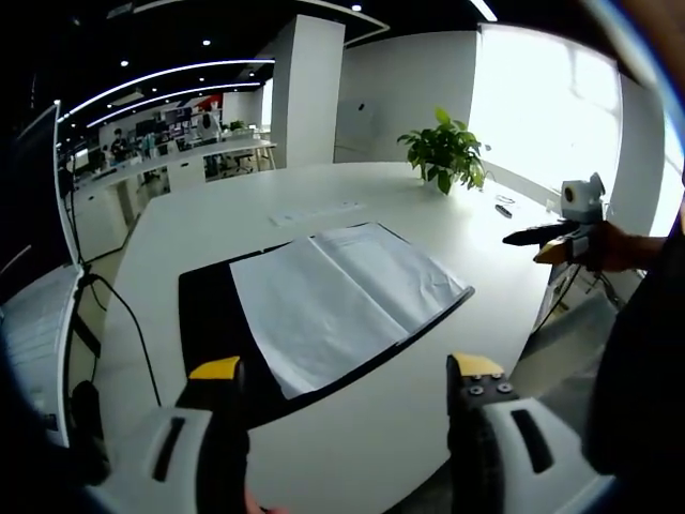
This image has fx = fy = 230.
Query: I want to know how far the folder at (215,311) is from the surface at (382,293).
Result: 27.1 centimeters
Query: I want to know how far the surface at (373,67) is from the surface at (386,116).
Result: 91.6 centimeters
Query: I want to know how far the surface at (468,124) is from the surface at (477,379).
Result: 279.2 centimeters
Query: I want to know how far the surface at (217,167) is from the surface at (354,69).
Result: 307.9 centimeters
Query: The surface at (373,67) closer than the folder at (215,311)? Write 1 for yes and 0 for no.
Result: 0
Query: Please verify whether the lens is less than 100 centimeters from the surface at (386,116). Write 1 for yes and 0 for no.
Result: 0
